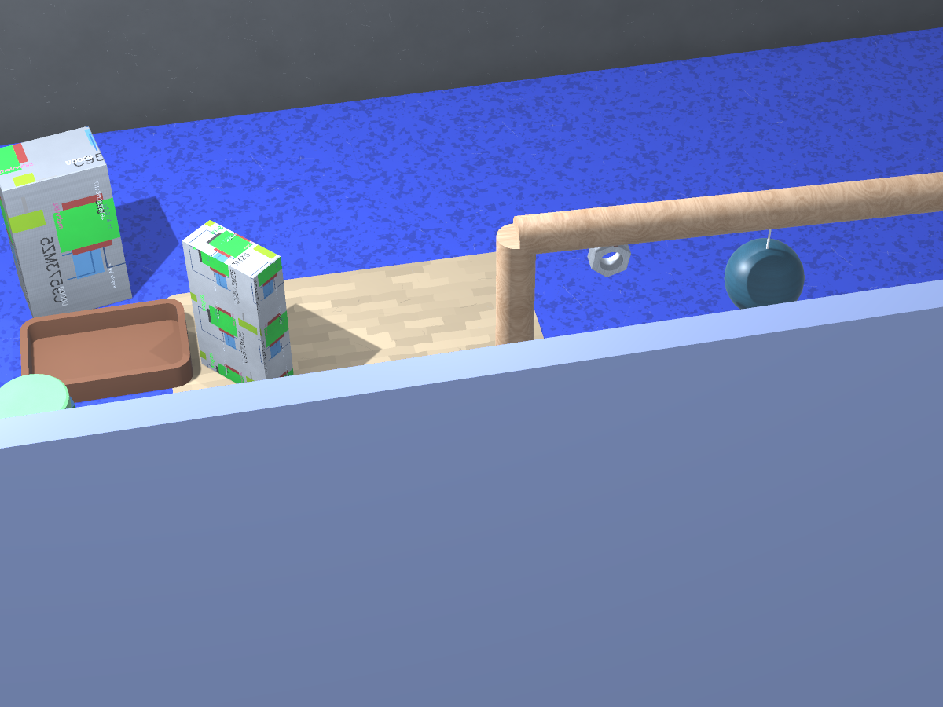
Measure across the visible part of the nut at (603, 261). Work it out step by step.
True size ≈ 2.8 cm
Endpoints: (589, 263), (628, 259)
Apparent size = √((628 − 589)² + (263 − 259)²) = 39 px
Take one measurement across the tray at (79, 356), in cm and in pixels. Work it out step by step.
True size ≈ 15.8 cm
Endpoints: (21, 365), (188, 340)
Apparent size = √((188 − 21)² + (365 − 340)²) = 169 px
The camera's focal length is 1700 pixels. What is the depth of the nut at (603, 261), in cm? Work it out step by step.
Depth = focal length × true size / apparent size = 1700 × 2.8 / 39 = 122.1 cm
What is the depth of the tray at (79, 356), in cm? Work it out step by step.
Depth = focal length × true size / apparent size = 1700 × 15.8 / 169 = 158.9 cm
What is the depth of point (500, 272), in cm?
116.7
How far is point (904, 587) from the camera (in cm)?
105.0
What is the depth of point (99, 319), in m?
1.68
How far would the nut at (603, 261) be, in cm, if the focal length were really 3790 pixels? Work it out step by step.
Depth = focal length × true size / apparent size = 3790 × 2.8 / 39 = 272.1 cm
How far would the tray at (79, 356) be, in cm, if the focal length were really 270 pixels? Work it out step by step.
Depth = focal length × true size / apparent size = 270 × 15.8 / 169 = 25.2 cm
